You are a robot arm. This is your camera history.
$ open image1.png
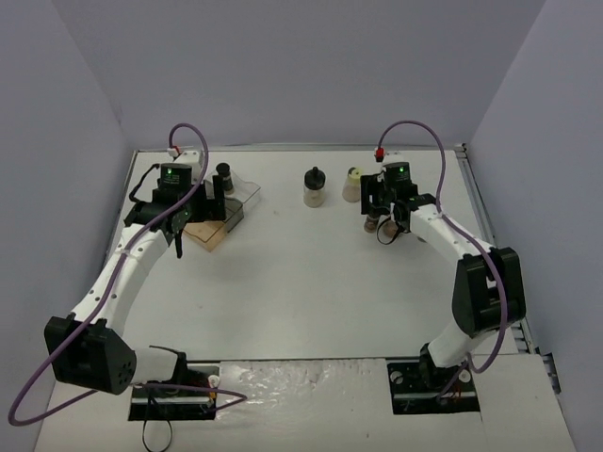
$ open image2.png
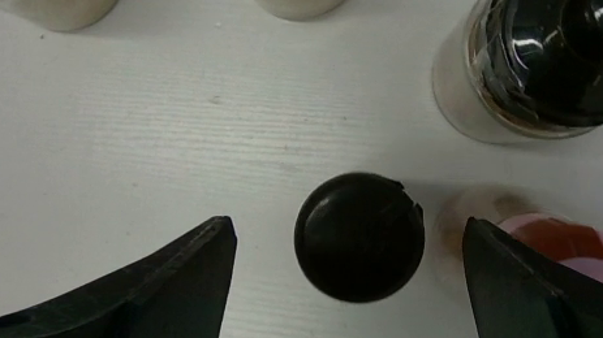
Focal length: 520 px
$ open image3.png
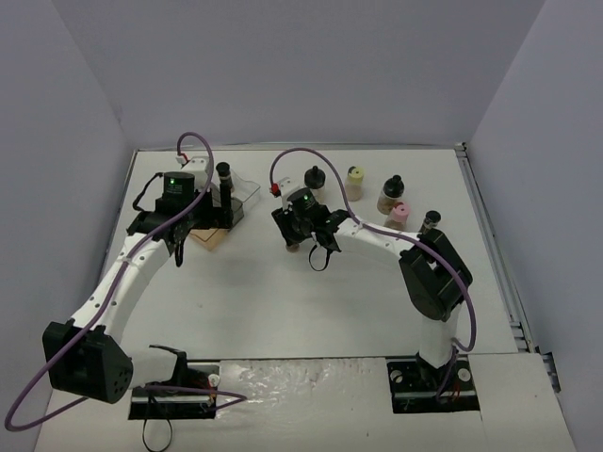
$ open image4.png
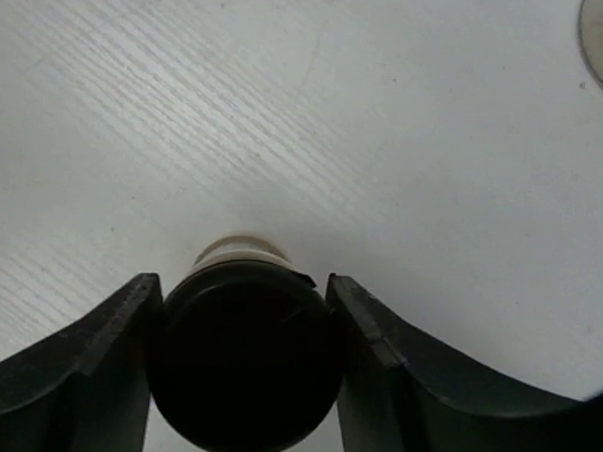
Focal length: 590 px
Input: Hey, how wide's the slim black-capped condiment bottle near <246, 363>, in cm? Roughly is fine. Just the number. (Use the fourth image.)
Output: 4
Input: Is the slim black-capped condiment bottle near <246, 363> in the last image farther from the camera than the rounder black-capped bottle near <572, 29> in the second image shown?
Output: Nope.
